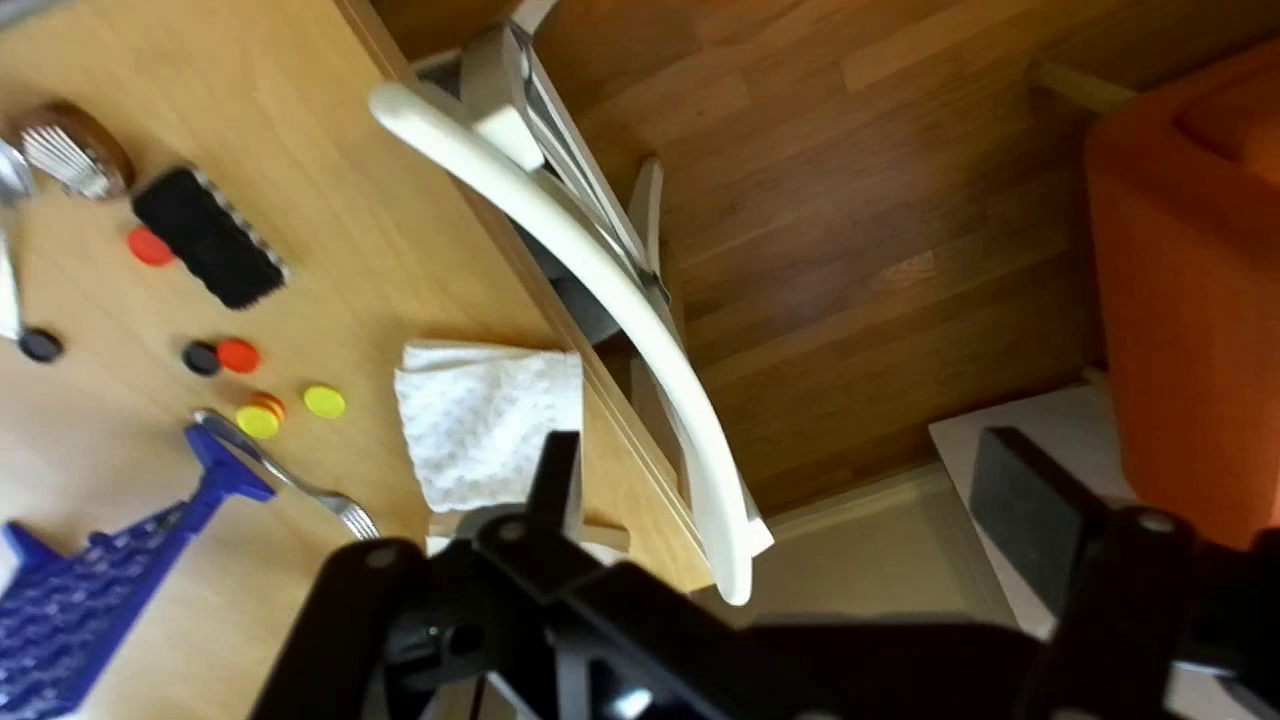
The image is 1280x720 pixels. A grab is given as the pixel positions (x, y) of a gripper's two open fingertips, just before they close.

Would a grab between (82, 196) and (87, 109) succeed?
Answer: Yes

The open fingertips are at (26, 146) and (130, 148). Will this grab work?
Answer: No

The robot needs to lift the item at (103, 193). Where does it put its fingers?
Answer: [[87, 204], [123, 129]]

